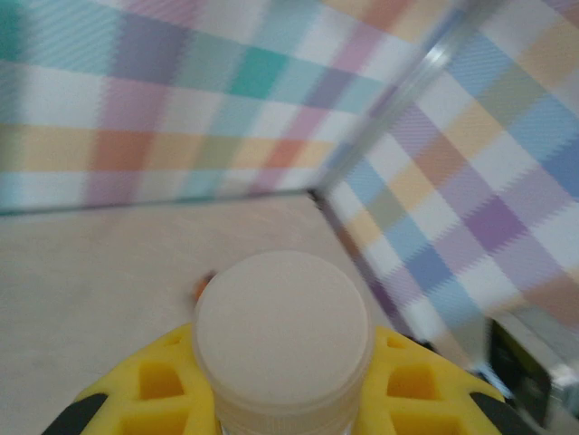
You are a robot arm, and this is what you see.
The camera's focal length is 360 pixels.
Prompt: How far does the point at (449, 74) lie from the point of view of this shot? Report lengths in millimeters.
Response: Maybe 739 millimeters.

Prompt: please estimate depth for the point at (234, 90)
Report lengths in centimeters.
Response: Estimated at 56.8 centimeters.

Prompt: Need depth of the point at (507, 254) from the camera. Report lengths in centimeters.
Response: The point at (507, 254) sits about 69.1 centimeters away.

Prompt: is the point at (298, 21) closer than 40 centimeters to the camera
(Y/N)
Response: N.

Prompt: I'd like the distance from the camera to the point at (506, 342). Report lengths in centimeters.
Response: It's 17.6 centimeters away.

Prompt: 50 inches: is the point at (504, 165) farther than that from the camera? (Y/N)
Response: N.

